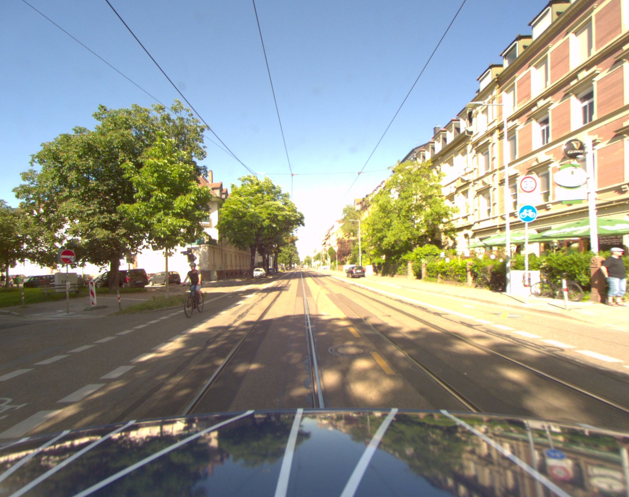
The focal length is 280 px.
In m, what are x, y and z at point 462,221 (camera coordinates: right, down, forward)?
(14.21, -2.51, 28.03)

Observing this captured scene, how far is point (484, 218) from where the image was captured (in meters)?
24.8

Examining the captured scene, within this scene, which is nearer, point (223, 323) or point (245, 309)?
point (223, 323)

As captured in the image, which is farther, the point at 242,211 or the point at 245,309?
the point at 242,211

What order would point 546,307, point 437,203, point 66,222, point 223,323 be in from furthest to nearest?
point 437,203
point 66,222
point 546,307
point 223,323

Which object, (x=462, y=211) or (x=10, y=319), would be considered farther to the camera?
(x=462, y=211)

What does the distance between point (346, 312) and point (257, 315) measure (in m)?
3.20

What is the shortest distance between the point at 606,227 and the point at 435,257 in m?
9.91

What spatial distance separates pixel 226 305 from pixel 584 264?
44.5 ft

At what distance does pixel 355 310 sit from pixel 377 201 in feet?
64.9

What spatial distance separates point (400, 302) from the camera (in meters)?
12.5

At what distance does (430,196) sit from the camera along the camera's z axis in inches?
1267

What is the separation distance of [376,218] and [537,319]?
64.5ft

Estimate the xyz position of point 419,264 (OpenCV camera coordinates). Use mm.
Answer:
(9314, 1491, 25331)

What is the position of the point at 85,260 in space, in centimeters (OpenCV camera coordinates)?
(-1527, 81, 1781)

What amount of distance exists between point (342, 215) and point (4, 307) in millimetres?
48807

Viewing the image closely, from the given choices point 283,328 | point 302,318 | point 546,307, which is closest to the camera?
point 283,328

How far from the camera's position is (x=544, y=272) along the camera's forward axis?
11831mm

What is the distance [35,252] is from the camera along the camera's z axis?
21839 mm

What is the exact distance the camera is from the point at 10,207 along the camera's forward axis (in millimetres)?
20985

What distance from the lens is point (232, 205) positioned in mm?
30682

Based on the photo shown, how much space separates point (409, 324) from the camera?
25.2ft

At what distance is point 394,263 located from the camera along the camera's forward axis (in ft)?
101
